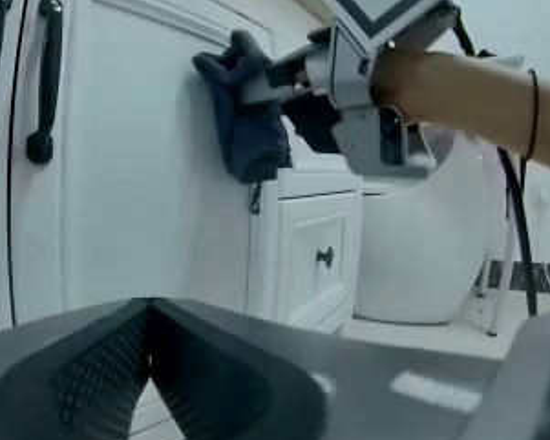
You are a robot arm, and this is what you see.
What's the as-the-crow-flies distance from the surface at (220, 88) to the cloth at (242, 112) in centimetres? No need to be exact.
3 cm

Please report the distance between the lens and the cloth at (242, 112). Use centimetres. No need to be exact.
26 cm

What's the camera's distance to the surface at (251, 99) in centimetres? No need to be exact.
25 cm

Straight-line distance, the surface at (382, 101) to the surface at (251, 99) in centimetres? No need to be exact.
11 cm

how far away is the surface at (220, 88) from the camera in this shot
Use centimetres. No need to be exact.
23 cm

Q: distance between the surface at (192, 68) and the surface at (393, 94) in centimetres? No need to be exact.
17 cm

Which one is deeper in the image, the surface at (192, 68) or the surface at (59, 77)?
The surface at (192, 68)

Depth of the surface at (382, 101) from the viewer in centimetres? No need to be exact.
20 cm

